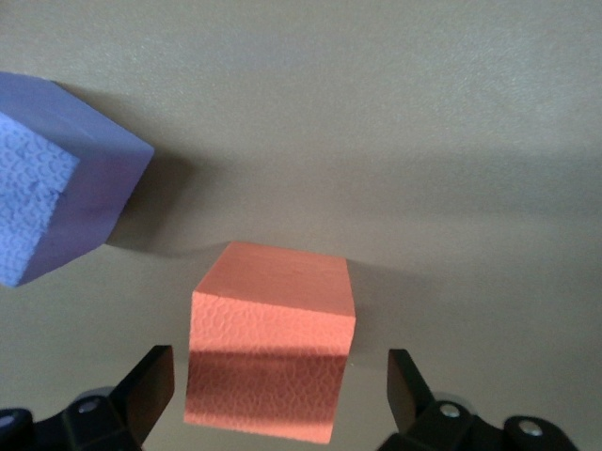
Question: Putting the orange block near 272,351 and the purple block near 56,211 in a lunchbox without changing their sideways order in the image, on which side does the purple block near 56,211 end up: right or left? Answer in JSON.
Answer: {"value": "left"}

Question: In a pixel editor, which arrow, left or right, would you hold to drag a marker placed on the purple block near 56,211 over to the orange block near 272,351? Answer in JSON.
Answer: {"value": "right"}

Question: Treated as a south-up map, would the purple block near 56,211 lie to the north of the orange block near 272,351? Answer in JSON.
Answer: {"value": "no"}

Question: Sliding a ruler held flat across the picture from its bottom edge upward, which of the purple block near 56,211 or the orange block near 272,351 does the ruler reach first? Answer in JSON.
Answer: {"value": "the orange block"}

